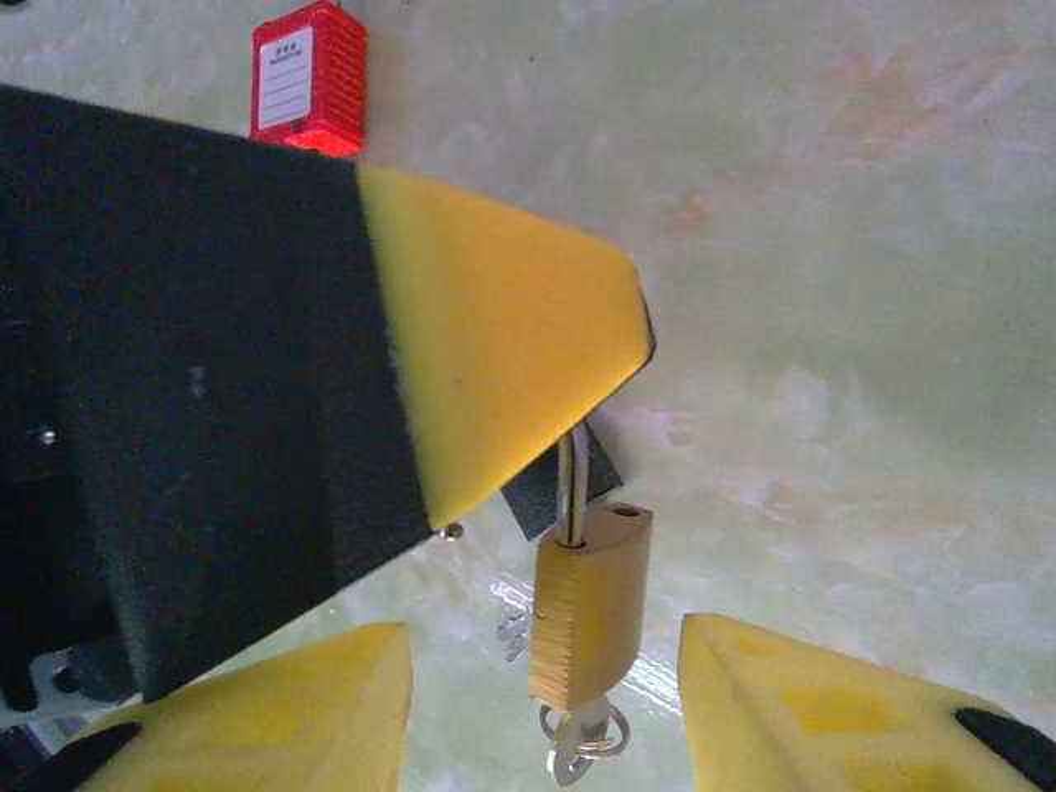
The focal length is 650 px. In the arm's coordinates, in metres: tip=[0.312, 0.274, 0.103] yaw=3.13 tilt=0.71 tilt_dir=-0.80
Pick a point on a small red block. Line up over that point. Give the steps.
Small red block: at (309, 76)
Going straight down, the gripper lands at: (544, 648)
Offset right in the image ≈ -0.123 m
Offset up in the image ≈ 0.152 m
Image right, in the arm's axes = (cos(yaw), sin(yaw)) = (cos(3.13), sin(3.13)) = (-1.000, 0.012)
Image up, in the arm's axes = (-sin(yaw), cos(yaw)) = (-0.012, -1.000)
Move = offset right × image right + offset up × image up = -0.123 × (-1.000, 0.012) + 0.152 × (-0.012, -1.000) = (0.121, -0.153) m
Target = tip + move = (0.312, 0.274) + (0.121, -0.153) = (0.433, 0.121) m
Distance to move = √(0.121² + (-0.153)²) = 0.195 m
Lined up before the move (within 0.02 m)? 0.195 ≥ 0.02, so no
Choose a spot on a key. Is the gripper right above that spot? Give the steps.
Key: at (578, 743)
Going straight down, the gripper lands at: (544, 648)
Offset right in the image ≈ 0.002 m
Offset up in the image ≈ -0.016 m
Image right, in the arm's axes = (cos(yaw), sin(yaw)) = (cos(3.13), sin(3.13)) = (-1.000, 0.012)
Image up, in the arm's axes = (-sin(yaw), cos(yaw)) = (-0.012, -1.000)
Move = offset right × image right + offset up × image up = 0.002 × (-1.000, 0.012) + (-0.016) × (-0.012, -1.000) = (-0.002, 0.016) m
Target = tip + move = (0.312, 0.274) + (-0.002, 0.016) = (0.310, 0.290) m
Distance to move = √((-0.002)² + 0.016²) = 0.016 m
Lined up (within 0.02 m)? 0.016 < 0.02, so yes
